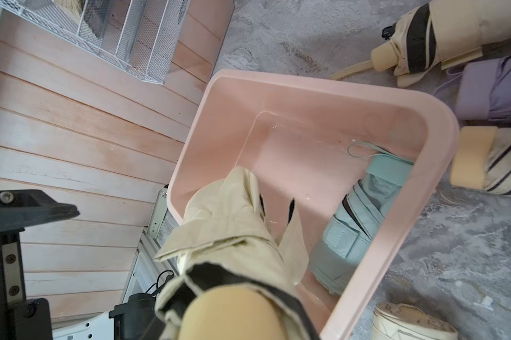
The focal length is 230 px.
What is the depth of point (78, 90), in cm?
53.1
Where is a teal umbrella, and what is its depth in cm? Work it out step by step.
Position in the image: (366, 206)
Endpoints: (322, 284), (383, 149)
Span in the image = √((383 - 322)² + (284 - 149)²) = 148 px
Physical span ≈ 16.3 cm
Distance = focal length · physical span / span in the image = 230 · 16.3 / 148 = 25.3 cm
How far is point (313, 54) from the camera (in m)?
0.399
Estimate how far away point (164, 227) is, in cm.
64.6
